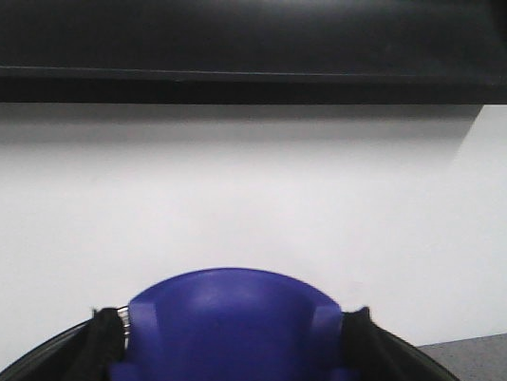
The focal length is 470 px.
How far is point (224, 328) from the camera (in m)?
0.128
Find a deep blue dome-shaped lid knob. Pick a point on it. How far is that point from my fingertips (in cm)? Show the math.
Where the fingertips would meet: pixel (232, 342), depth ≈ 11.6 cm
Deep blue dome-shaped lid knob: pixel (230, 366), depth ≈ 11.9 cm
Forward = object depth − fingertip depth = 11.9 − 11.6 = 0.3 cm
Right of the fingertips ≈ -0.1 cm
Down from the fingertips ≈ 0.7 cm
Distance = √(forward² + right² + down²) = √(0.3² + (-0.1)² + 0.7²) = 0.8 cm
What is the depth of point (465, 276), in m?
0.534
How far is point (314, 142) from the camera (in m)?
0.424
